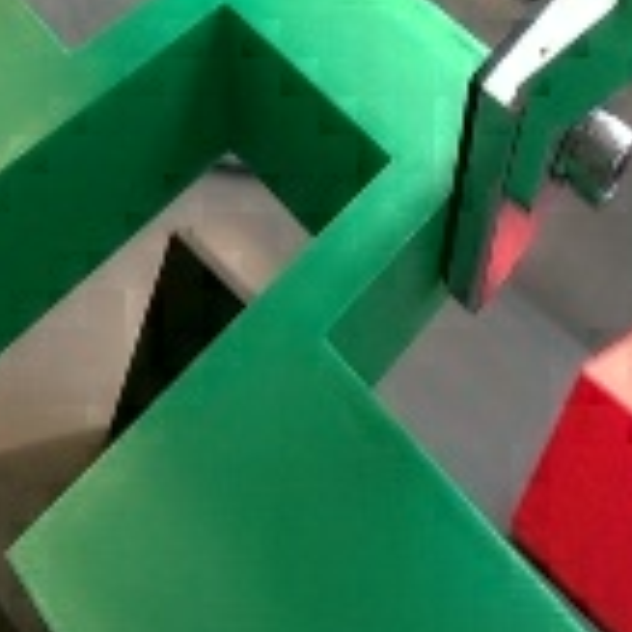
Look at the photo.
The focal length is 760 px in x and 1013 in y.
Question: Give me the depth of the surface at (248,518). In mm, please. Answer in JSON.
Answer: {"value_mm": 95}

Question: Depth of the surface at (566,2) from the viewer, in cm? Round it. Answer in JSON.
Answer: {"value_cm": 11}

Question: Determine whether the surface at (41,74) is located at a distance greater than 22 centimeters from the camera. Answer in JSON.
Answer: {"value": false}

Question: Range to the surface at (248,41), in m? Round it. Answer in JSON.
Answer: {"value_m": 0.14}

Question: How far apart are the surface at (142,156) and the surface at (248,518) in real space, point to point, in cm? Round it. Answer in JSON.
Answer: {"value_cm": 7}

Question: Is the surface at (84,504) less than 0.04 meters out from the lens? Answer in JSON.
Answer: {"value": false}

